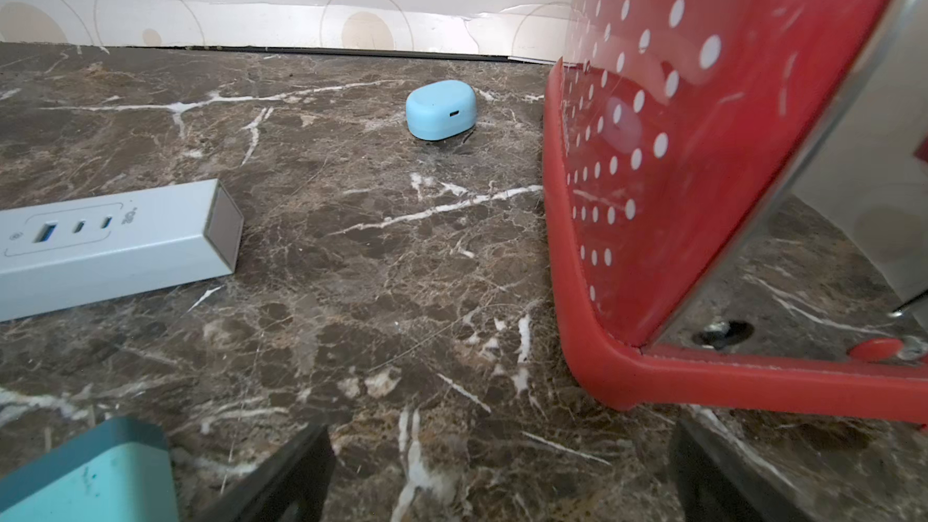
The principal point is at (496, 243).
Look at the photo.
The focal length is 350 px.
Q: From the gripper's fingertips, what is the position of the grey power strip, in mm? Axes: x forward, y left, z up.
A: (73, 189, 48)
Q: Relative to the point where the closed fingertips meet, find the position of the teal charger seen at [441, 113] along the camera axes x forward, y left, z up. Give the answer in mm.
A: (174, 46, 142)
